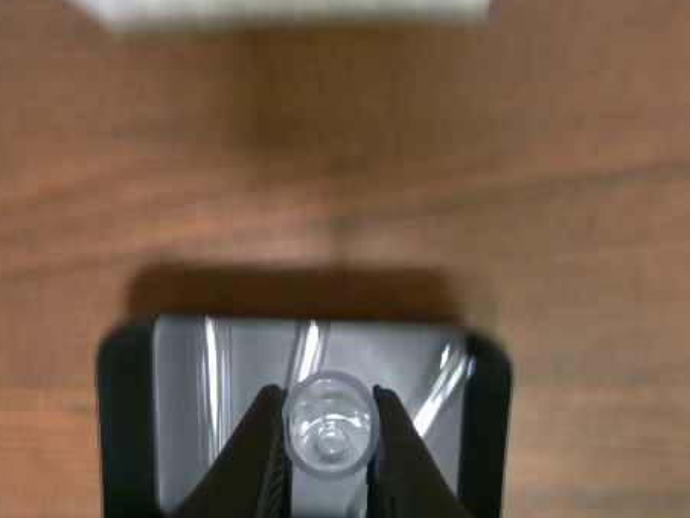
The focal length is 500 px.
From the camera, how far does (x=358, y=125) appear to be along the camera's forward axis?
25.0 centimetres

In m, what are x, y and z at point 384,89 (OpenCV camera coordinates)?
(0.019, -0.084, 0.249)

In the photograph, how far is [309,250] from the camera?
255 millimetres

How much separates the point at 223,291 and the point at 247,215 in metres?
0.041

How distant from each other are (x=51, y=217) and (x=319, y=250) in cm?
14.1

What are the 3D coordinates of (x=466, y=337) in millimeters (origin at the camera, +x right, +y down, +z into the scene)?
(62, 40, 257)

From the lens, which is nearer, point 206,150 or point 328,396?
point 328,396

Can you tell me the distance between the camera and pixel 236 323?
0.838 feet

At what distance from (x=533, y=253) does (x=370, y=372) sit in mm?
103

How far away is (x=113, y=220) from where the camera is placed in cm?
25.5

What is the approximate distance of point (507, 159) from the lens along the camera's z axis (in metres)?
0.252

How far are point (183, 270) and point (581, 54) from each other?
225 millimetres

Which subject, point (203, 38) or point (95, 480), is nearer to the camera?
point (203, 38)

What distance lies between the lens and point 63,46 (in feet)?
0.805

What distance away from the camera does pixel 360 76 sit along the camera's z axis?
248 millimetres

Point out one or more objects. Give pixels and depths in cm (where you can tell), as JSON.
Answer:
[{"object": "clear test tube", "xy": [328, 424]}, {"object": "black tray", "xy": [121, 431], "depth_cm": 23.3}]

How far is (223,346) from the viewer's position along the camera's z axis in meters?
0.257

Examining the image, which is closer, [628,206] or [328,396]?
[328,396]
